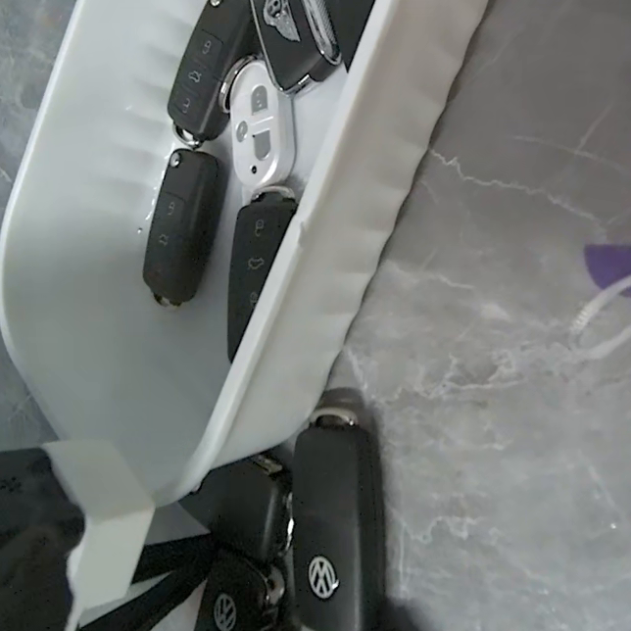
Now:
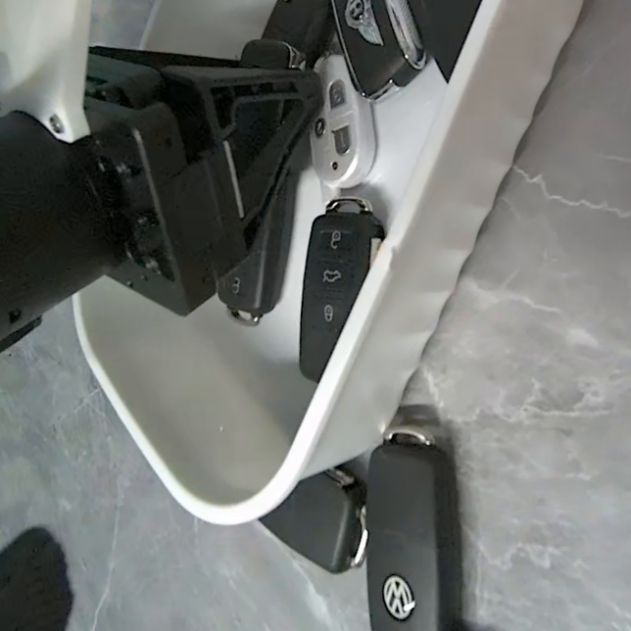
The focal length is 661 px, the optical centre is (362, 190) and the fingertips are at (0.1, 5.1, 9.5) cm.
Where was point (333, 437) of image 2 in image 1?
[252, 414]
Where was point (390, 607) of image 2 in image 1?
[314, 588]
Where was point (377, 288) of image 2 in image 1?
[288, 263]
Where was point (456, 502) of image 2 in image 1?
[379, 481]
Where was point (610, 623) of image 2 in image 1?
[523, 587]
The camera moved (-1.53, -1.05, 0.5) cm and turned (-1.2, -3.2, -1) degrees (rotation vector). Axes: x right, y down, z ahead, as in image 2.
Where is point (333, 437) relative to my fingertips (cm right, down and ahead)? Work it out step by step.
Match in image 1: (252, 414)
Lens distortion: small
Without the rotation = (252, 414) rotated by (1.2, 3.2, 1) degrees = (287, 395)
Disparity in x = 287 - 333 = -46 px
Pixels from centre = 287 - 362 = -75 px
Depth = (focal length · move right - pixels from centre · move ahead) / disparity = (661 · (-1.53) - (-75) · 0.5) / (-46) = (-1011.33 - (-37.5)) / (-46) = -973.83 / (-46) = 21.2 cm
Right of the camera ≈ -0.9 cm
Down from the camera ≈ 7.4 cm
Offset = (right, down, depth) - fingertips = (-0.9, 7.4, 21.2) - (0.1, 5.1, 9.5) = (-1.0, 2.3, 11.7) cm
Between the fingers? no
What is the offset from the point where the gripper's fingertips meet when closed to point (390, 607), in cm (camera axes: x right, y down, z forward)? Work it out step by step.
Match in image 1: (314, 588)
Lens distortion: small
Without the rotation = (314, 588) rotated by (1.2, 3.2, 1) degrees = (345, 568)
Disparity in x = 345 - 390 = -45 px
Pixels from centre = 345 - 362 = -17 px
Depth = (focal length · move right - pixels from centre · move ahead) / disparity = (661 · (-1.53) - (-17) · 0.5) / (-45) = (-1011.33 - (-8.5)) / (-45) = -1002.83 / (-45) = 22.3 cm
Right of the camera ≈ 0.9 cm
Down from the camera ≈ 13.2 cm
Offset = (right, down, depth) - fingertips = (0.9, 13.2, 22.3) - (0.1, 5.1, 9.5) = (0.8, 8.1, 12.8) cm
Between the fingers? no
